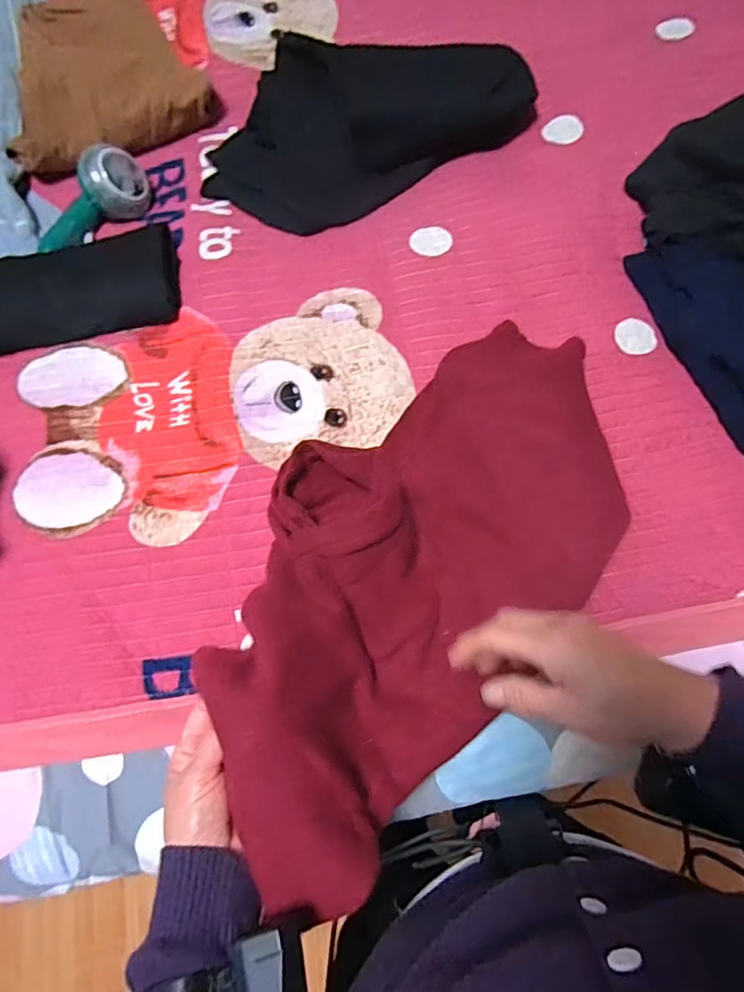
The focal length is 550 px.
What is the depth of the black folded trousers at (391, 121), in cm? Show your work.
Opposite edges: (251, 105), (534, 121)
Actual size ≈ 33.0 cm
Apparent size = √((534 - 251)² + (121 - 105)²) = 283 px
Distance = focal length × actual size / apparent size = 550 × 33.0 / 283 = 64.1 cm
